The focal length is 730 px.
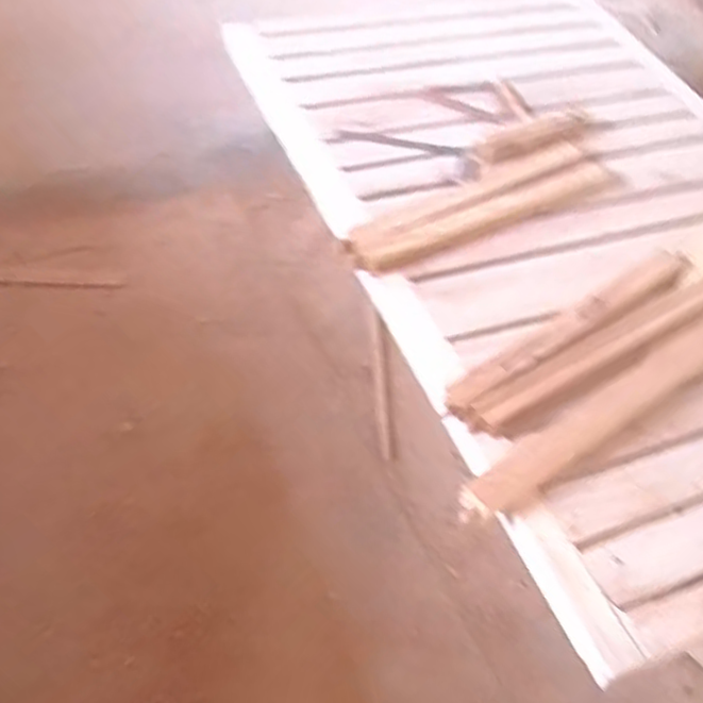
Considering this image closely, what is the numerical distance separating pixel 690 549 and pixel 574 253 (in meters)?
0.66

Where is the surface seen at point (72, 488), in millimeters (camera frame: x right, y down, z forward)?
(-629, 326, 1784)

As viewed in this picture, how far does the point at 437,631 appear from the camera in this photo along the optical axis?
145.4 centimetres

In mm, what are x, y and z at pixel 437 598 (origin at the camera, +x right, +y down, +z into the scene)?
(183, 532, 1517)

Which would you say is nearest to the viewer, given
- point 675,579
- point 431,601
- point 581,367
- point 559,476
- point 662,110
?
point 675,579

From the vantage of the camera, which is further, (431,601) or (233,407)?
(233,407)

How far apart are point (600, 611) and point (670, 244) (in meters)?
0.83

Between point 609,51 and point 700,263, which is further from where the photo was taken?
point 609,51

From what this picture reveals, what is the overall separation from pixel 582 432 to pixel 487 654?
58.8cm

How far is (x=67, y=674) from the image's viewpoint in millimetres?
1456

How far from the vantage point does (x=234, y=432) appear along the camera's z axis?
1.89 m

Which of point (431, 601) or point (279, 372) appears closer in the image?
point (431, 601)

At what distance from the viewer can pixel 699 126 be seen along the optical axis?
182.5 centimetres

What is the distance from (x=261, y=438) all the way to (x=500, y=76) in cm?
109.4

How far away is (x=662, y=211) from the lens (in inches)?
60.85

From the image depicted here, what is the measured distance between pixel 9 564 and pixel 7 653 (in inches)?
7.94

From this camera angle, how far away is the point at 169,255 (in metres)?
2.38

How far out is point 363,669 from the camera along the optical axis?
55.13 inches

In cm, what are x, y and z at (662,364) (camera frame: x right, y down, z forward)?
(52.6, 1.8, 119.4)

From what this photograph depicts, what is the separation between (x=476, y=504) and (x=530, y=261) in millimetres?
601

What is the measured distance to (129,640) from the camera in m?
1.49

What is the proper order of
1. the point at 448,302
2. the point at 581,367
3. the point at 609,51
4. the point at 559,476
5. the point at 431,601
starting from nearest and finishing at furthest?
the point at 559,476
the point at 581,367
the point at 448,302
the point at 431,601
the point at 609,51

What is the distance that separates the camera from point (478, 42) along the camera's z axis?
2.10 m
